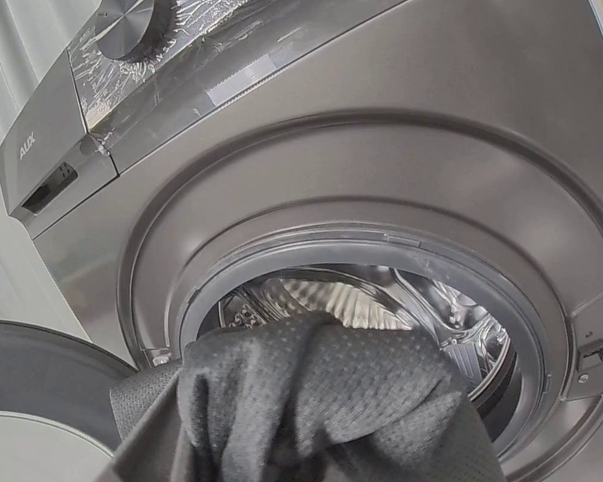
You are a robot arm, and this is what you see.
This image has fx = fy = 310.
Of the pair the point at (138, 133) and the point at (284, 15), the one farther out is the point at (138, 133).
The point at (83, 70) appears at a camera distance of 17.7 cm.
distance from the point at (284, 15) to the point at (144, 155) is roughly 13.4 cm
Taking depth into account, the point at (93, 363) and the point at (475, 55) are 38.1 cm apart.
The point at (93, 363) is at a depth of 25.5 cm.
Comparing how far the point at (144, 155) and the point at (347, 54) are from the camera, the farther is the point at (144, 155).
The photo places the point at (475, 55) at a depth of 13.3 cm.
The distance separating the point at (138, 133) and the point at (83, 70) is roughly 7.7 cm.
